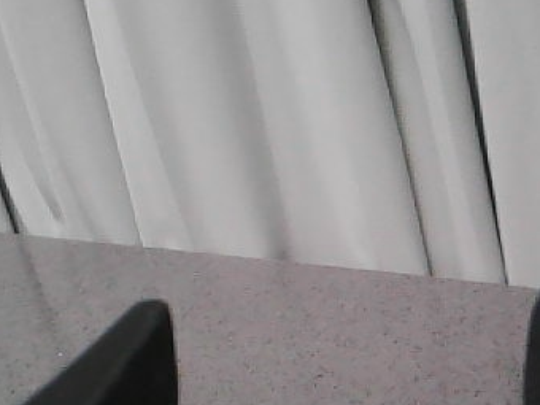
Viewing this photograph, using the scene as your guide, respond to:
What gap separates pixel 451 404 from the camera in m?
0.555

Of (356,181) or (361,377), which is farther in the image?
(356,181)

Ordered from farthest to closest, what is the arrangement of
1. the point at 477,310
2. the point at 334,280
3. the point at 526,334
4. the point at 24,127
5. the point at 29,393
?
the point at 24,127
the point at 334,280
the point at 29,393
the point at 477,310
the point at 526,334

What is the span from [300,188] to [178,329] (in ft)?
0.600

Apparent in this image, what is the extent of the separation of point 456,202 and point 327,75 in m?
0.163

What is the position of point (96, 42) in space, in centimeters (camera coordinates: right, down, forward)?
(-18.2, -16.9, 83.2)

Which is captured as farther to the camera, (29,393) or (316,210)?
(316,210)

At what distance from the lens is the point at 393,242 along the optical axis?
735mm

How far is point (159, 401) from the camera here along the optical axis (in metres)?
0.107

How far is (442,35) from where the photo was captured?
2.022 ft

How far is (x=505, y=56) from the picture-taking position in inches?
23.22

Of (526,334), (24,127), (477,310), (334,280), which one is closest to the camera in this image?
(526,334)

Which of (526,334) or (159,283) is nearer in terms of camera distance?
(526,334)

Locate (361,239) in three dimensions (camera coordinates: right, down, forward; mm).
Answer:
(89, 36, 760)

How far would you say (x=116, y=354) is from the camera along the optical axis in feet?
0.322

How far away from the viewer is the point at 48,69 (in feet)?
2.903

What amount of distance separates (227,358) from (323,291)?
0.388 ft

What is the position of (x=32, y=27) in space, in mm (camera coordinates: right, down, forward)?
(-256, -190, 866)

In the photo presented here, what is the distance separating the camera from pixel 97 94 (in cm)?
88.7

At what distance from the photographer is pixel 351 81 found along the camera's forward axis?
2.252 ft

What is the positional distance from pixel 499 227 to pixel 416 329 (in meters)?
0.114

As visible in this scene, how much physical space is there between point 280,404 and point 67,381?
1.727 ft

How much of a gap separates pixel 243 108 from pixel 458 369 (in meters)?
0.345
